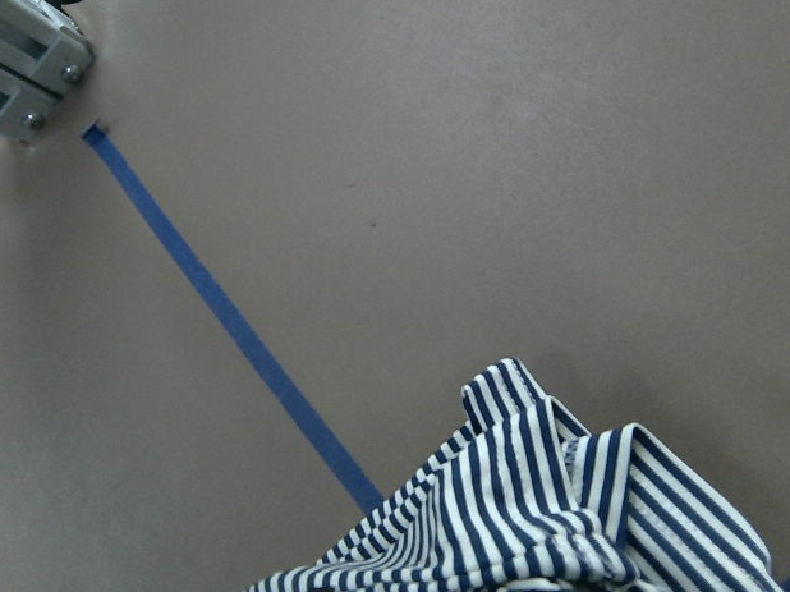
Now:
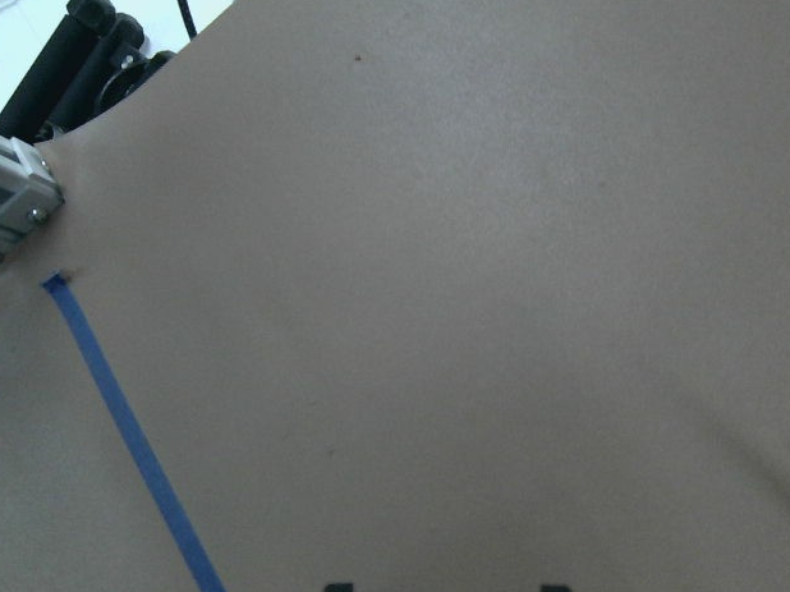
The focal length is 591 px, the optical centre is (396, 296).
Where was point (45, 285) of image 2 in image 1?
[84, 137]
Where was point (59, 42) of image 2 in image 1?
out of view
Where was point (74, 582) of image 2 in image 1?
[139, 397]
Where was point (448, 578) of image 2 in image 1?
[497, 320]
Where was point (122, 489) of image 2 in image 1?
[175, 305]
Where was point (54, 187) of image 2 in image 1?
[84, 43]
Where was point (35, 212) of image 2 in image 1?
[69, 70]
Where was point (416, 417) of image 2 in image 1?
[451, 181]
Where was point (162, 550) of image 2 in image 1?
[219, 352]
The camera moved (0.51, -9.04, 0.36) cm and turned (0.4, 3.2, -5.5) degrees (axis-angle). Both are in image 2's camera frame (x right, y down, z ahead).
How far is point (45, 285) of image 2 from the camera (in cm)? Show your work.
Same point in image 1: (84, 137)
Lens distortion: small
Corrected for the turn = (84, 137) rotated by (-0.4, -3.2, 5.5) degrees = (58, 105)
Disparity in y = 105 - 285 = -180 px
Pixels from centre = 105 - 296 = -191 px
Depth = (focal length * move down - pixels from centre * move ahead) / disparity = (591 * (-9.04) - (-191) * 0.36) / (-180) = (-5342.64 - (-68.76)) / (-180) = -5273.88 / (-180) = 29.3 cm
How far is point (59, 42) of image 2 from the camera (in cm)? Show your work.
Same point in image 1: out of view, so can't triangulate
Estimated depth ≈ 37.9 cm
